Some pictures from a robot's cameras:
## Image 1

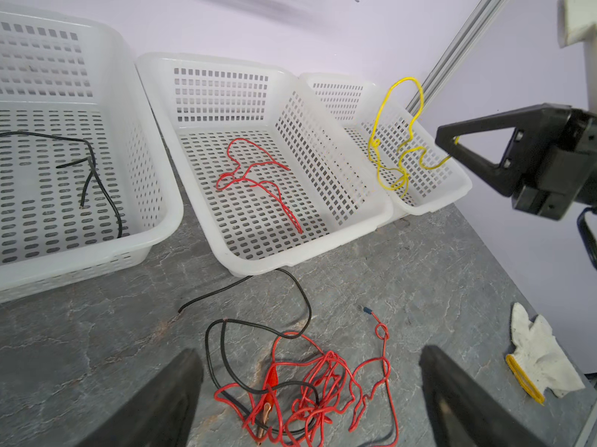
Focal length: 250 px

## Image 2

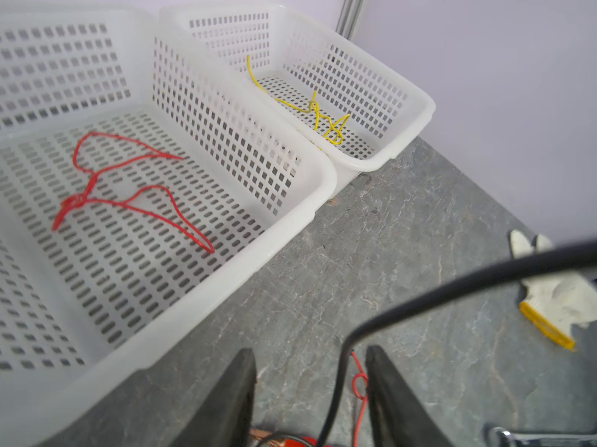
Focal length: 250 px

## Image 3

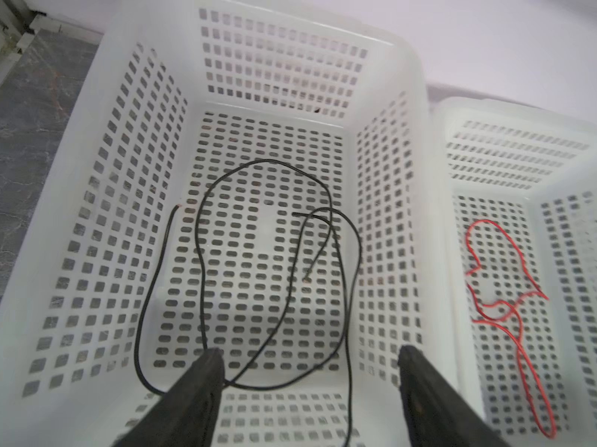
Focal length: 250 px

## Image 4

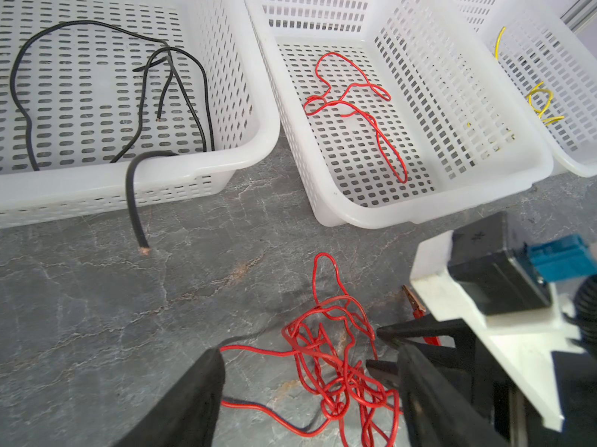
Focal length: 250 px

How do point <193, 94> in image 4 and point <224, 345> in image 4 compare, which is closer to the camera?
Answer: Point <224, 345> in image 4, I think.
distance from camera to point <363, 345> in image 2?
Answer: I'd say 26.2 cm.
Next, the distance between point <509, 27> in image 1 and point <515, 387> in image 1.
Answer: The distance is about 70.1 cm.
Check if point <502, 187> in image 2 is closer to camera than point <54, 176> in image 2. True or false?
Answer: false
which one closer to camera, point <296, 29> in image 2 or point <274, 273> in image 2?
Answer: It looks like point <274, 273> in image 2 is nearer.
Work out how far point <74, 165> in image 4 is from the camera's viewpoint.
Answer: Roughly 22.8 cm from the viewpoint.
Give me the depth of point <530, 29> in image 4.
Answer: About 42.3 cm.
